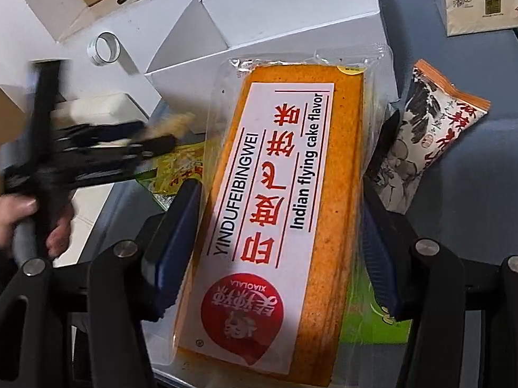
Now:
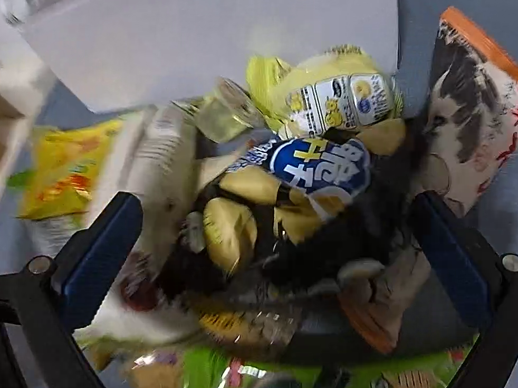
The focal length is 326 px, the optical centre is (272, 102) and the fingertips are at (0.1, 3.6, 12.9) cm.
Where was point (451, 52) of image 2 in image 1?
[416, 86]
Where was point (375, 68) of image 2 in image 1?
[377, 98]
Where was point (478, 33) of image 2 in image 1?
[436, 74]
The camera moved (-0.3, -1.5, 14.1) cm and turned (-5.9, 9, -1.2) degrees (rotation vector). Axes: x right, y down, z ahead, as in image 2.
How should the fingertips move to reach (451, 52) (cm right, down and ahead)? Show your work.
Match in image 1: (416, 86)
Lens distortion: large, but it has little effect on this depth
With the camera's turn undone = (416, 86) rotated by (5.9, -9, 1.2) degrees = (360, 56)
Parallax in x = 360 − 451 = -91 px
Pixels from centre = 360 − 272 = 88 px
Depth = (focal length × move right − pixels from centre × move ahead) / parallax = (326 × (-0.3) − 88 × 14.1) / (-91) = (-97.8 − 1240.8) / (-91) = -1338.6 / (-91) = 14.7 cm
Right of the camera ≈ 9.1 cm
Down from the camera ≈ -2.6 cm
From the fingertips = (right, down, depth) − fingertips = (9.1, -2.6, 14.7) − (0.1, 3.6, 12.9) = (9.0, -6.2, 1.8) cm
Between the fingers? no
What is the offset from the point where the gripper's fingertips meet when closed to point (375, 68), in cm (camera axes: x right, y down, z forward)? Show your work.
Match in image 1: (377, 98)
Lens distortion: small
With the camera's turn undone = (377, 98) rotated by (5.9, -9, 1.2) degrees = (324, 67)
Parallax in x = 324 − 375 = -51 px
Pixels from centre = 324 − 272 = 52 px
Depth = (focal length × move right − pixels from centre × move ahead) / parallax = (326 × (-0.3) − 52 × 14.1) / (-51) = (-97.8 − 733.2) / (-51) = -831 / (-51) = 16.3 cm
Right of the camera ≈ 5.4 cm
Down from the camera ≈ -1.8 cm
From the fingertips = (right, down, depth) − fingertips = (5.4, -1.8, 16.3) − (0.1, 3.6, 12.9) = (5.3, -5.4, 3.4) cm
Between the fingers? no
